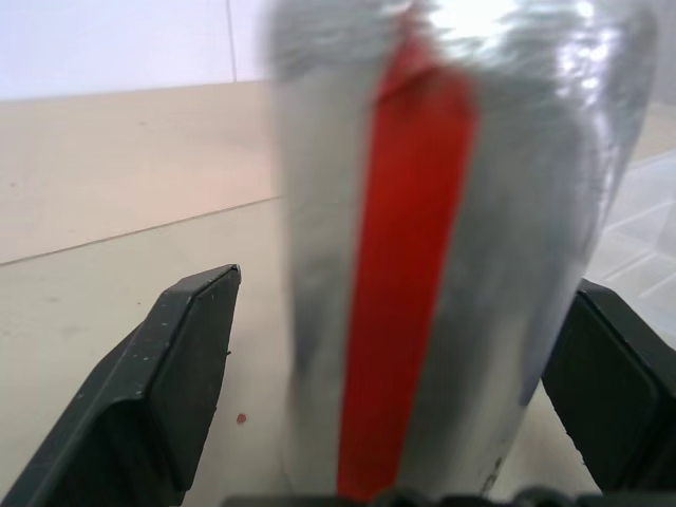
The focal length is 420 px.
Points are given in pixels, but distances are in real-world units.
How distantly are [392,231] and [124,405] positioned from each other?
4.5cm

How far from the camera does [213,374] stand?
8.0cm

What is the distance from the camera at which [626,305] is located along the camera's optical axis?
7.4cm

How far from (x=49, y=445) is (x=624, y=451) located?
0.085 metres

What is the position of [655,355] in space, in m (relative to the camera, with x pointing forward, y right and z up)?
(0.064, 0.049, -0.016)

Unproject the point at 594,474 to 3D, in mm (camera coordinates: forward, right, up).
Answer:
(70, 43, -38)

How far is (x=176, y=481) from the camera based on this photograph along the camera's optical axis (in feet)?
0.217

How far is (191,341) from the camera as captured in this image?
0.070 m

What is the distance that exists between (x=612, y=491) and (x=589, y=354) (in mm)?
22

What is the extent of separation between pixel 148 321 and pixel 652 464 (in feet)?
0.271

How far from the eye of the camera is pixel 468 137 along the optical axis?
0.064m

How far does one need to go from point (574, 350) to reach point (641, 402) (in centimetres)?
1.6

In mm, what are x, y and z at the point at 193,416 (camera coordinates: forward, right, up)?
(70, -25, -28)

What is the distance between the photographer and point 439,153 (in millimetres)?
58

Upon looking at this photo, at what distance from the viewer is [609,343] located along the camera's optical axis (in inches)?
2.69

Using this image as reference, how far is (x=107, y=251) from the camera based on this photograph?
0.696 feet

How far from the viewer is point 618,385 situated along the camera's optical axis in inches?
2.60

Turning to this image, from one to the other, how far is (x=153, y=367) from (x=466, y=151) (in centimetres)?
5.5
